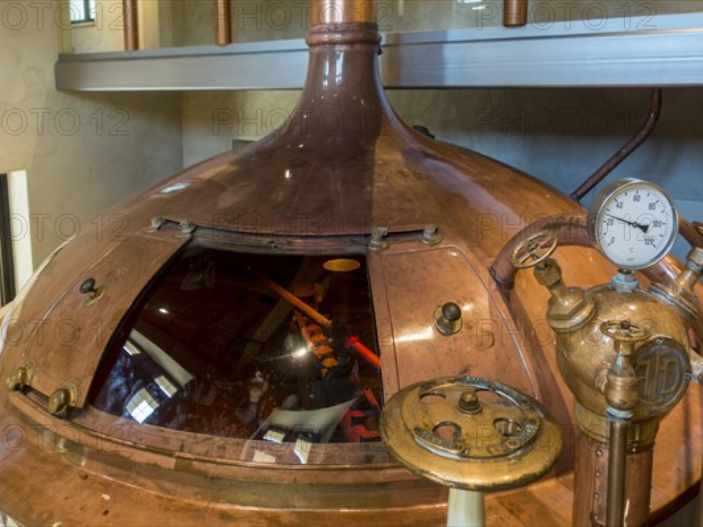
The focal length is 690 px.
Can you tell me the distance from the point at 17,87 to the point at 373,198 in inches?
133

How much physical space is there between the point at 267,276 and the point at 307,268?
0.37 ft

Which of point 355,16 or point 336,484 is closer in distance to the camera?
point 336,484

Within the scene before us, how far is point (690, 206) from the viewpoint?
293 cm

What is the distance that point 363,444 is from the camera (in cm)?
139

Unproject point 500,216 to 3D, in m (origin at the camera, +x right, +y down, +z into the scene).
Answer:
(0.37, -0.12, 1.72)

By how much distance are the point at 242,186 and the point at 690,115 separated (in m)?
2.09

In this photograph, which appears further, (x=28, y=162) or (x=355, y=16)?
(x=28, y=162)

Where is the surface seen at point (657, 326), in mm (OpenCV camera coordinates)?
(455, 93, 1034)

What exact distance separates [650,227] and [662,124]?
2.13 meters

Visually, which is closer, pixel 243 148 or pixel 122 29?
pixel 243 148

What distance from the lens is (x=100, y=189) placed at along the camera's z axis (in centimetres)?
473

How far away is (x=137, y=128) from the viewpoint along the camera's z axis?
4.91 metres

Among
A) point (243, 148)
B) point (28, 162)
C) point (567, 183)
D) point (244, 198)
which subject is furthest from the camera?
point (28, 162)

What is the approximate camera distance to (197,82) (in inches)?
140

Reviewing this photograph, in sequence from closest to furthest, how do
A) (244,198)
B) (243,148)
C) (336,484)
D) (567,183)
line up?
(336,484), (244,198), (243,148), (567,183)

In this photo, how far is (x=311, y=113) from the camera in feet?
6.41

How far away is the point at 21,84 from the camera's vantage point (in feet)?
13.7

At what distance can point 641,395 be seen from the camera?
1012 mm

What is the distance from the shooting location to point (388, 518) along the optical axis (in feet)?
4.39

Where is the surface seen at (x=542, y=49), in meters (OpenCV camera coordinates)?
(0.61, -0.68, 2.20)

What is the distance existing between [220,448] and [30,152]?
3.47 m

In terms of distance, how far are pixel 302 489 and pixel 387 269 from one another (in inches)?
19.4
